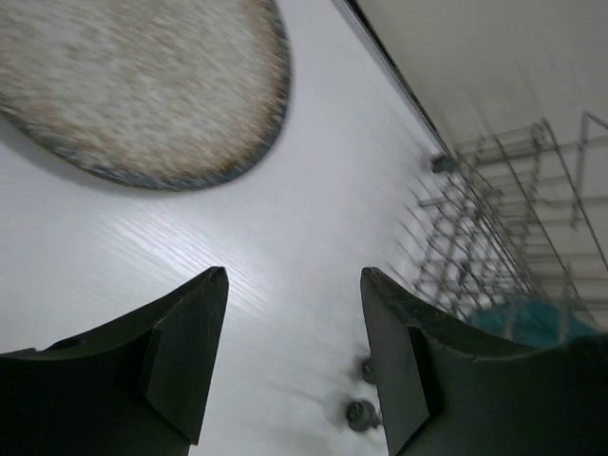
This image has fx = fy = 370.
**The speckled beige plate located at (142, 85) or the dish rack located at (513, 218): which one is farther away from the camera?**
The dish rack

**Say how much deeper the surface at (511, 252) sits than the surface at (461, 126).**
Around 12.9 centimeters

